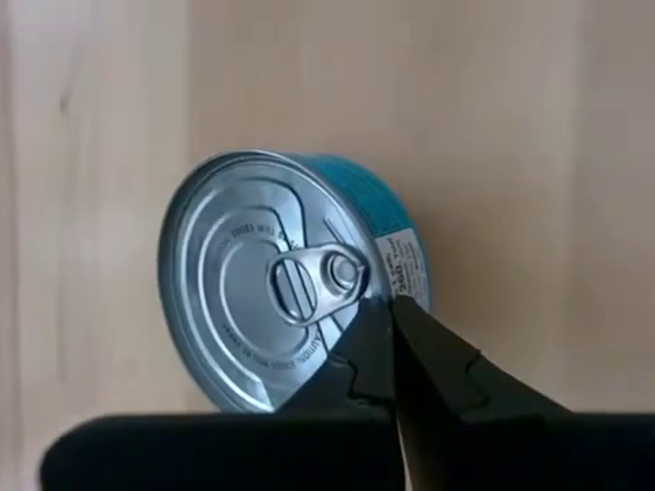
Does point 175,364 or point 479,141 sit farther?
point 175,364

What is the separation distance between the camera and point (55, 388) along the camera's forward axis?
0.207 meters

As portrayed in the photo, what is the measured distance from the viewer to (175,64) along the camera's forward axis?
17.7 centimetres

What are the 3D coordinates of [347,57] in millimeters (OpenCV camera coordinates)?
(7, -66, 155)

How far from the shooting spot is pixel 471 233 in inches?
5.72

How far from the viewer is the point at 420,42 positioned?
0.481 ft

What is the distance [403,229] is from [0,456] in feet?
0.764

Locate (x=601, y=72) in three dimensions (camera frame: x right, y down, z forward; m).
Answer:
(0.083, -0.052, 0.131)

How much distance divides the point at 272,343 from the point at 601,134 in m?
0.116

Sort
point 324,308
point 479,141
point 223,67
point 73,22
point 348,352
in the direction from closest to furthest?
point 348,352
point 324,308
point 479,141
point 223,67
point 73,22

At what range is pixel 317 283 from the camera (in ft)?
0.382

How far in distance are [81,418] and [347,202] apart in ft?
0.568

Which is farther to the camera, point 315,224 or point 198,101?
point 198,101

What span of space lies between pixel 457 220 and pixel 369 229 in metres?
0.048

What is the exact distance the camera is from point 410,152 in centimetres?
15.0

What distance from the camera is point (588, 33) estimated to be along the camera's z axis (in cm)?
13.1

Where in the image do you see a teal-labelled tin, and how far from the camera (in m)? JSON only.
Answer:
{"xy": [289, 278], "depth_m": 0.120}

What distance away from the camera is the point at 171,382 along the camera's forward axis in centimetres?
18.7
